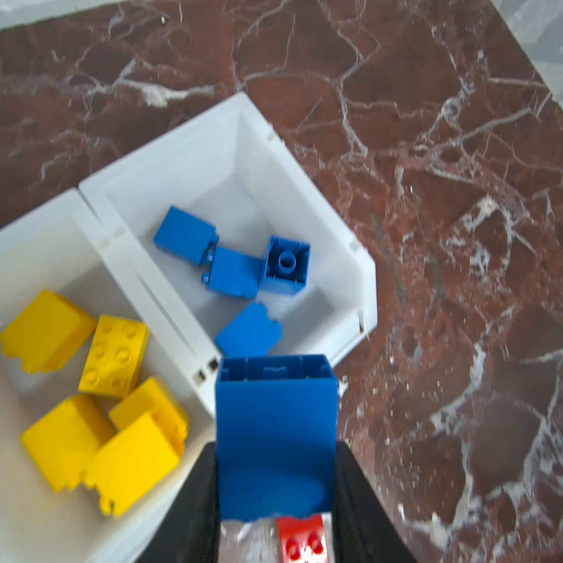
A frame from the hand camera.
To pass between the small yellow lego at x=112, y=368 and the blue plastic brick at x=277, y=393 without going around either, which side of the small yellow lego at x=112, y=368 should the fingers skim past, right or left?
Right
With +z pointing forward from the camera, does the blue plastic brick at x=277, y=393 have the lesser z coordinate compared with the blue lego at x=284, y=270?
Yes
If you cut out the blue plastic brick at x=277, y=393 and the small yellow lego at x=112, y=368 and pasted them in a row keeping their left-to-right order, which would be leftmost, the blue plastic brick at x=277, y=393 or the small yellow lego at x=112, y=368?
The small yellow lego
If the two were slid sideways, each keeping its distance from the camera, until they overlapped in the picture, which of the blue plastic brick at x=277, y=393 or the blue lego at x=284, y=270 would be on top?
The blue plastic brick
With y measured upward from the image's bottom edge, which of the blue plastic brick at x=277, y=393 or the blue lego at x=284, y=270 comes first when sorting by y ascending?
The blue plastic brick
